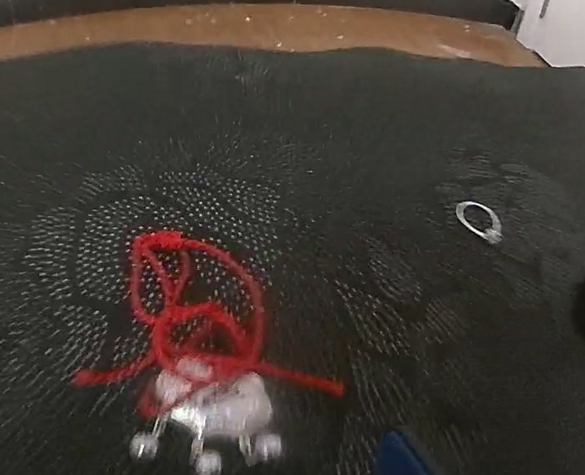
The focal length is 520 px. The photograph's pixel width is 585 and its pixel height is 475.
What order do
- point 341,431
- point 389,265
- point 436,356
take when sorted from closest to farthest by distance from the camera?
1. point 341,431
2. point 436,356
3. point 389,265

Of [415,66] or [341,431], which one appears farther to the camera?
[415,66]

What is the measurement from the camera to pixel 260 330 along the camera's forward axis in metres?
0.16

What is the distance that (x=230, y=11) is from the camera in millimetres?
1334

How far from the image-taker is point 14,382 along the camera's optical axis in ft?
0.43

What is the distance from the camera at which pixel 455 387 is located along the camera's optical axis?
158 mm

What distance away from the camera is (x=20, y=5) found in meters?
1.17

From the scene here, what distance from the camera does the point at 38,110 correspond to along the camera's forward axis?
219mm

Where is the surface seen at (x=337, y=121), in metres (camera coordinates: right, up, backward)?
(0.023, 0.055, -0.242)

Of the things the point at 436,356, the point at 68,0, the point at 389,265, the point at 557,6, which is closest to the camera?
the point at 436,356

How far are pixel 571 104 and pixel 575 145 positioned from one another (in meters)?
0.06

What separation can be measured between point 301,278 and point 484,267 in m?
0.08

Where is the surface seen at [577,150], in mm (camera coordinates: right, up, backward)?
(176, 55, -277)

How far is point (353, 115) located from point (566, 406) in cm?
16.1

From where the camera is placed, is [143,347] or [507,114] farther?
[507,114]

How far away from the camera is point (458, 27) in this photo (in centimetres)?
154.2

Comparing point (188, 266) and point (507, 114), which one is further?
point (507, 114)

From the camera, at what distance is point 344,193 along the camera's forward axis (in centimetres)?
20.9

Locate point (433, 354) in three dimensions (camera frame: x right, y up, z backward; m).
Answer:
(0.048, -0.037, -0.165)

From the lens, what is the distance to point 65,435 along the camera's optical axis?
124 millimetres

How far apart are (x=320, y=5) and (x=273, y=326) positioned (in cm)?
147.7

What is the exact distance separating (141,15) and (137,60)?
117.3cm

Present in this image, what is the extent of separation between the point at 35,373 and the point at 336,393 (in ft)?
0.29
